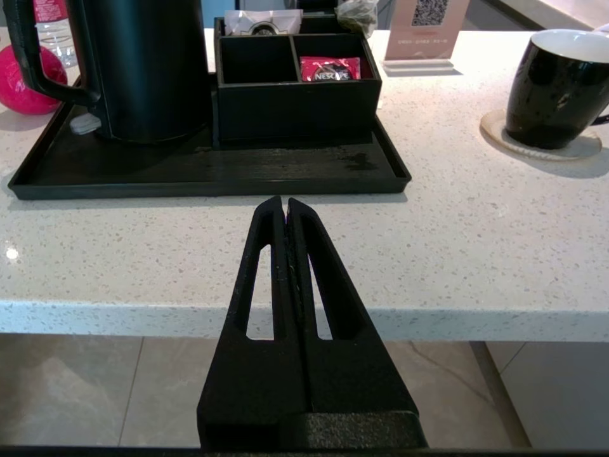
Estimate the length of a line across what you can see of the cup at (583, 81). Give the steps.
Physical size ≈ 10.3 cm
Opposite edges: (572, 140), (593, 33)
Size in the image = sqrt((593 - 572)^2 + (140 - 33)^2) = 109 px
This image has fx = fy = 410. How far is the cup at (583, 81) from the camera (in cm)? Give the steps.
Distance = focal length * physical size / size in the image = 410 * 10.3 / 109 = 38.7 cm
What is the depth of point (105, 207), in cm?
36.6
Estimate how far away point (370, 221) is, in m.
0.35
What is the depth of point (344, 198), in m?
0.37
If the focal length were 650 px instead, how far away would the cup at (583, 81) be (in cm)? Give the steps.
Distance = focal length * physical size / size in the image = 650 * 10.3 / 109 = 61.4 cm
